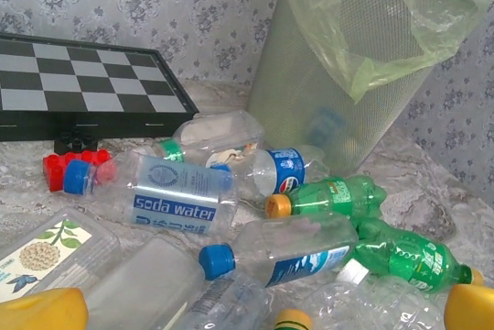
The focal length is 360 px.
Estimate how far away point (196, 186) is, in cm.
34.3
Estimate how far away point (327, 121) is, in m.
0.47
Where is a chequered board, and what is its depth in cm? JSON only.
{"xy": [9, 74], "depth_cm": 40.2}
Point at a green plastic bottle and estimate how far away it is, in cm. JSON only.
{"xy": [387, 249], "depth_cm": 38.5}
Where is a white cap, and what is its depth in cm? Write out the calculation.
Position in the image: (352, 272)
Opposite edges: (344, 268), (361, 281)
Size in the image = sqrt((361 - 344)^2 + (281 - 268)^2) = 21 px
Physical size: about 2.0 cm
Distance from the camera = focal length * physical size / size in the image = 360 * 2.0 / 21 = 34.3 cm
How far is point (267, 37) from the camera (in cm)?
47.8
